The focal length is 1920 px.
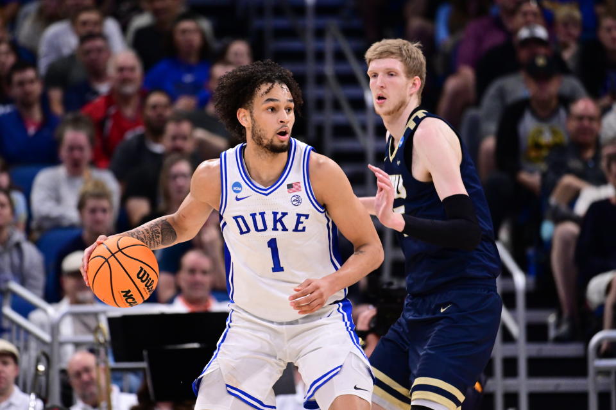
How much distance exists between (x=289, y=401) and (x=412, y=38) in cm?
999

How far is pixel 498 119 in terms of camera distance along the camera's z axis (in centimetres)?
1908

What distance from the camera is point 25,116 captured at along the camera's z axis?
19719 millimetres

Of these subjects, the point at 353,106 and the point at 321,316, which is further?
the point at 353,106

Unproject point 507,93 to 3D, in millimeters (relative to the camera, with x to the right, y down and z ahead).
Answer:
(2023, -1133, 19531)

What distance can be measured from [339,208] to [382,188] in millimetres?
656

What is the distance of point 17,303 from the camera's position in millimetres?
16672

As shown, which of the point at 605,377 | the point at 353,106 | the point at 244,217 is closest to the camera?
the point at 244,217

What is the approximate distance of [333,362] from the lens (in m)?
8.65

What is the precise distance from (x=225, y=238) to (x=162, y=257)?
7.96 metres

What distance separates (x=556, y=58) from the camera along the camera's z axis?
19.7 meters

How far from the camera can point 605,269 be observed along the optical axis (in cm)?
1606

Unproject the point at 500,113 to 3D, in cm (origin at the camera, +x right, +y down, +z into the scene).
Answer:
(195, -93, 1947)

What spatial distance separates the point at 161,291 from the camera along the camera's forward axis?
1652 cm

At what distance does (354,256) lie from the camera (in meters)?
8.91

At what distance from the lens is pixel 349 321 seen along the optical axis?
9086 mm

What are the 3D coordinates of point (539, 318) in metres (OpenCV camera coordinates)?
(2.15, 1.05, 17.84)

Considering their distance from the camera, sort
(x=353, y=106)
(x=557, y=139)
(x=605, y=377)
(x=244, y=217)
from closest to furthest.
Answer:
(x=244, y=217) → (x=605, y=377) → (x=557, y=139) → (x=353, y=106)

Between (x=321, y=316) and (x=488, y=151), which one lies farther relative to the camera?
(x=488, y=151)

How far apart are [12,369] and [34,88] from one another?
21.6 ft

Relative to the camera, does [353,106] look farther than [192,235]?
Yes

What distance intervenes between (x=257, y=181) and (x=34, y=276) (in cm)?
791

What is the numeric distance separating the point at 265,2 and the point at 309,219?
54.0ft
